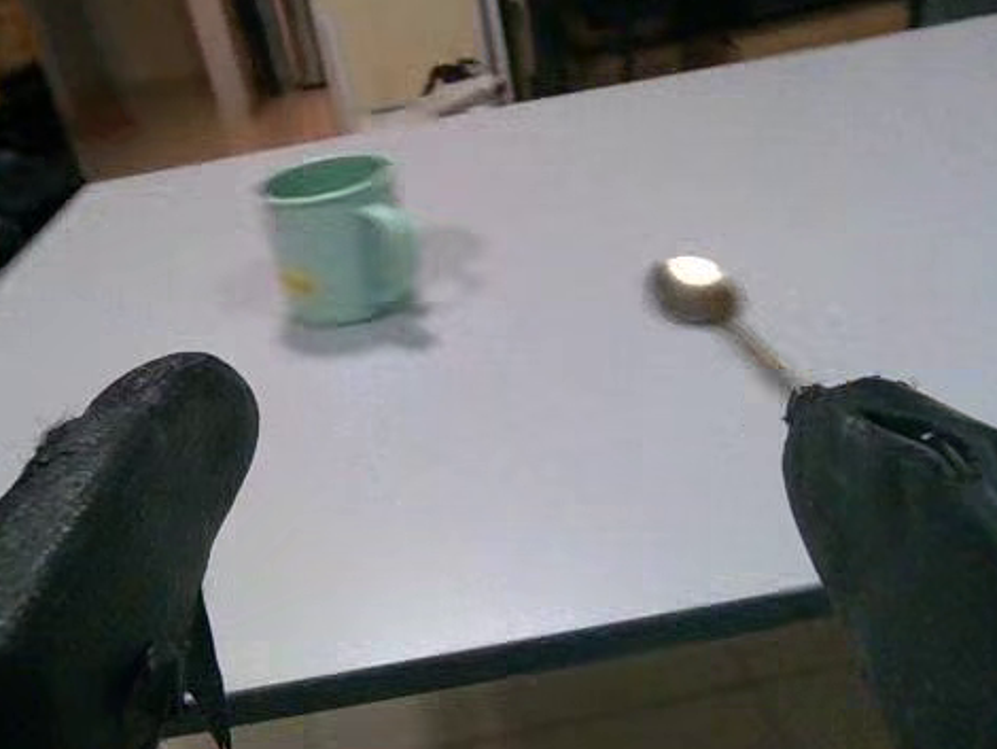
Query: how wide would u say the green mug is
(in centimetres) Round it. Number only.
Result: 7
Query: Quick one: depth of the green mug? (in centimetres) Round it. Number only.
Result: 43
